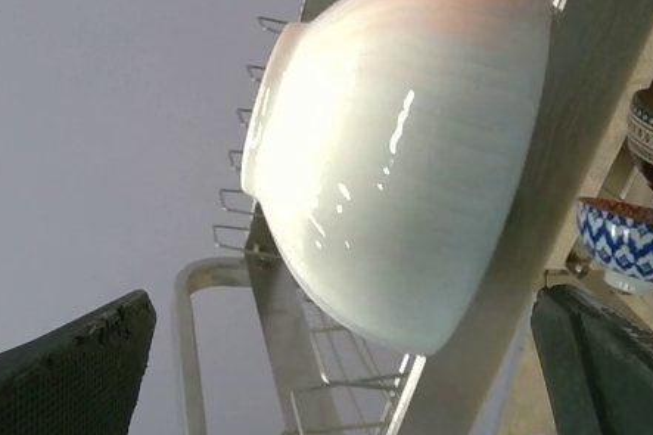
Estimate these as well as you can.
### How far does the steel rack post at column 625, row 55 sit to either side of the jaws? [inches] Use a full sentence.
To line the gripper up with the steel rack post at column 625, row 55, it needs to move 2.8 inches to the right.

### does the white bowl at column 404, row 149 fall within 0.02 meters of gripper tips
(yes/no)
no

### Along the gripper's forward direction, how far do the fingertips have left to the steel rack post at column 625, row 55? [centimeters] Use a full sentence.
The approach depth from the fingertips to the steel rack post at column 625, row 55 is about 5.7 centimeters.

